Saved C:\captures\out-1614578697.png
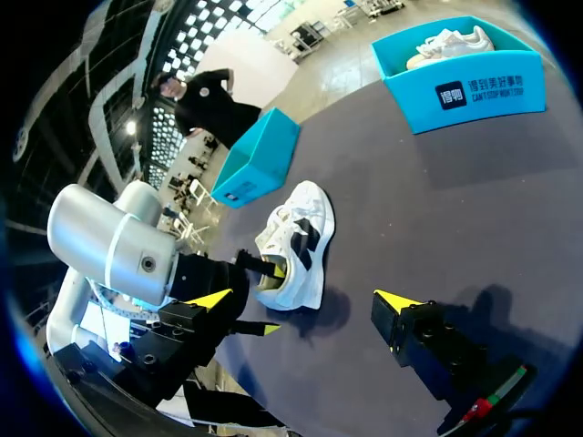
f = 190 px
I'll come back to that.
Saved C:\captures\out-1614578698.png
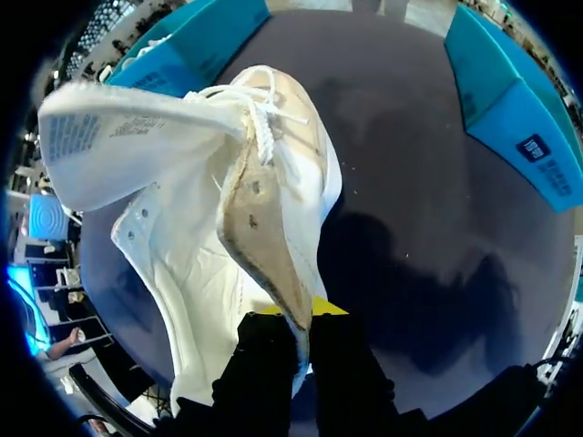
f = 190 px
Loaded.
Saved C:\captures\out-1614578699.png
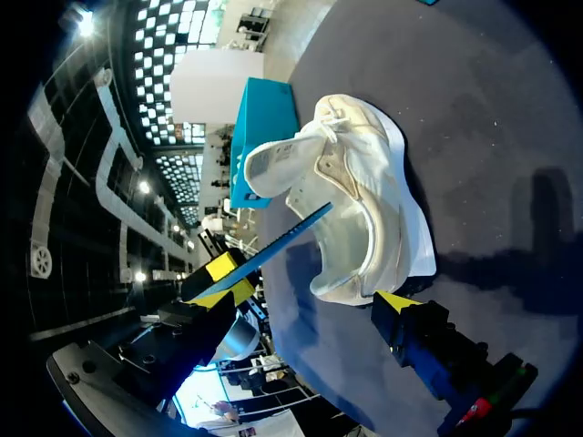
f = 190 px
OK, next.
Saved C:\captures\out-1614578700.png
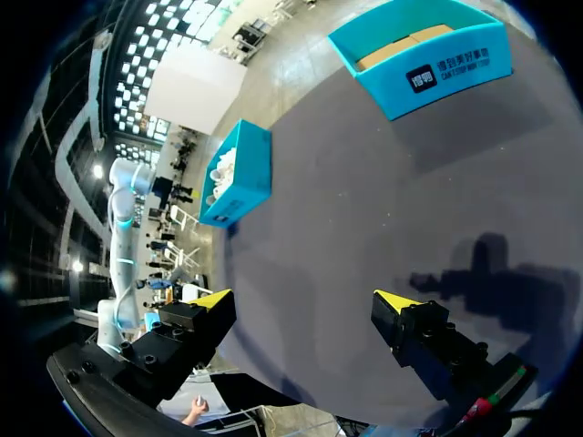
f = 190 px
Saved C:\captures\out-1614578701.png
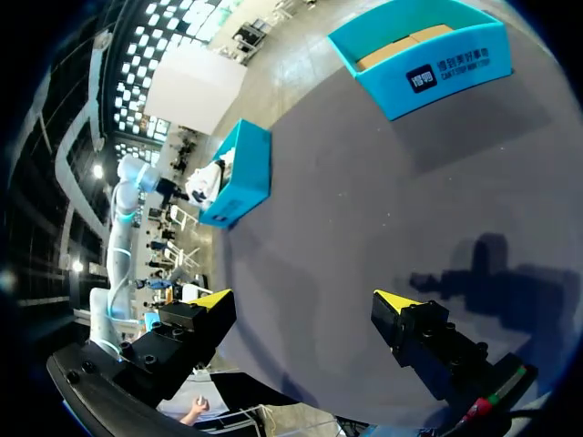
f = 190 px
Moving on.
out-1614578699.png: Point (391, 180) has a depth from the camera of 16 centimeters.
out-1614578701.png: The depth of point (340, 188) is 41 centimeters.
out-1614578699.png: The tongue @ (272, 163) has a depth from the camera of 16 centimeters.
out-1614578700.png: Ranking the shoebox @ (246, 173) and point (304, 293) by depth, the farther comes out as the shoebox @ (246, 173).
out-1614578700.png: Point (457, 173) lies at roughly 23 centimeters from the camera.
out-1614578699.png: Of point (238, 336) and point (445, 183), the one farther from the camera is point (238, 336).
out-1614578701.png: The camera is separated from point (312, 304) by 41 centimeters.
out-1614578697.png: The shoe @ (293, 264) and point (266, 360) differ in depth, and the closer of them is the shoe @ (293, 264).
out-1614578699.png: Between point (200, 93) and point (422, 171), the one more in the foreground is point (422, 171).
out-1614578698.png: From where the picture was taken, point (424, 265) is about 18 centimeters away.
